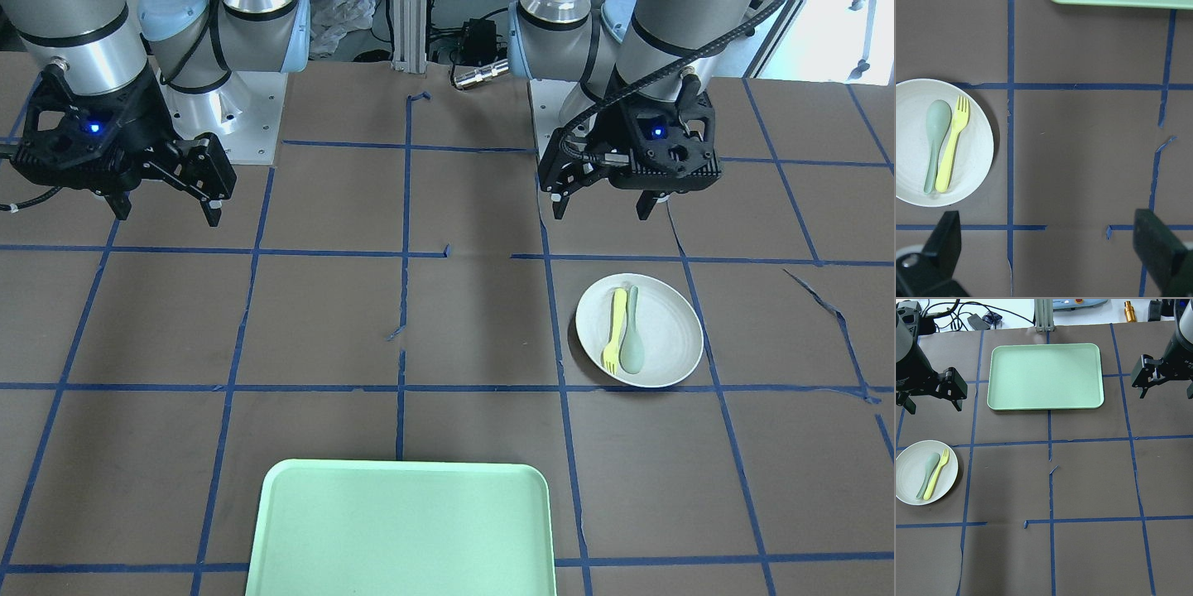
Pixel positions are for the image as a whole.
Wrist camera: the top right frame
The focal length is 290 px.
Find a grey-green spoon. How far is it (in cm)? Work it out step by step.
Location: (934, 140)
Opposite edges: (930, 192), (940, 99)
Apparent span = √((940 − 930)² + (192 − 99)²) = 94 px
True span ≈ 14.8 cm
Distance from the camera = focal length × true span / apparent span = 290 × 14.8 / 94 = 45.7 cm
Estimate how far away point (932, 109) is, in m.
0.440
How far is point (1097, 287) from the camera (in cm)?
51.9
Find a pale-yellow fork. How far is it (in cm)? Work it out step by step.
Location: (953, 151)
Opposite edges: (941, 192), (965, 97)
Apparent span = √((965 − 941)² + (192 − 97)²) = 98 px
True span ≈ 15.5 cm
Distance from the camera = focal length × true span / apparent span = 290 × 15.5 / 98 = 45.9 cm
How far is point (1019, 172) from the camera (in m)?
0.473
